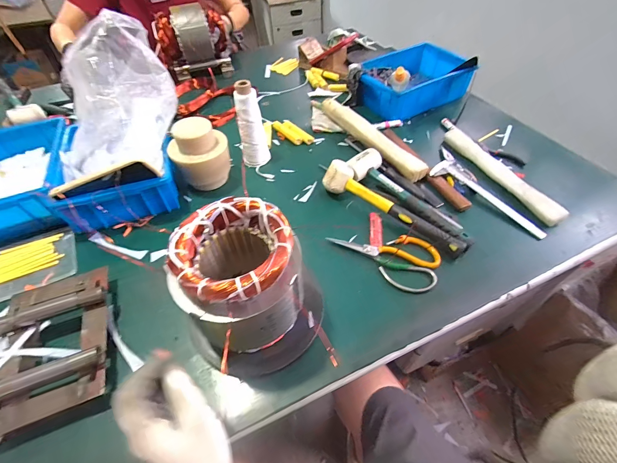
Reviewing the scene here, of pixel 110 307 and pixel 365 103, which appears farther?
pixel 365 103

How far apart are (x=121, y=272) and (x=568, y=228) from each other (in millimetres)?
778

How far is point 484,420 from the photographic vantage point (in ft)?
3.32

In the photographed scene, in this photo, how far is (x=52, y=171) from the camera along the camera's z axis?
549mm

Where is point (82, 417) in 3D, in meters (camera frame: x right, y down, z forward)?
(-0.272, 0.223, 0.363)

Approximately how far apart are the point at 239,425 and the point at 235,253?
21.2 centimetres

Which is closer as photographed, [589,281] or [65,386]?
[65,386]

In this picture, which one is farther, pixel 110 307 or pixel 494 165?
pixel 494 165

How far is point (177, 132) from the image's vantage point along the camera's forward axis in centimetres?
55.5

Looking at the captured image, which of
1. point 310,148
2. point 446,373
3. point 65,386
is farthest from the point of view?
point 446,373

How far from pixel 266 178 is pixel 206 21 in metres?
0.62

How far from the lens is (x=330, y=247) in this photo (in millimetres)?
536

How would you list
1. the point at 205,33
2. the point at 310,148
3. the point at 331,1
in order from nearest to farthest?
the point at 310,148 → the point at 205,33 → the point at 331,1

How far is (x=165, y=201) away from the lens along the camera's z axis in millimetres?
574

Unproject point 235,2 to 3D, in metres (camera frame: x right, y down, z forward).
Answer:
(-0.281, -0.887, 1.170)

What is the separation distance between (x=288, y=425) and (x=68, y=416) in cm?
83.1

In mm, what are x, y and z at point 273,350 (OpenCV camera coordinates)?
(-47, 160, 406)

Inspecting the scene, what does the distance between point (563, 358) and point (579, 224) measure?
1.915 feet

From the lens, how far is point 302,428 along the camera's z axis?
1032 mm

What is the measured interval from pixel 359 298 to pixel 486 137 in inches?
22.54

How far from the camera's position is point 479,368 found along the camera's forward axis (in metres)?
1.12

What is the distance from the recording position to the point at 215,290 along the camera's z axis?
0.979 feet

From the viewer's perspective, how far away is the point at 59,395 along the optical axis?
370 mm
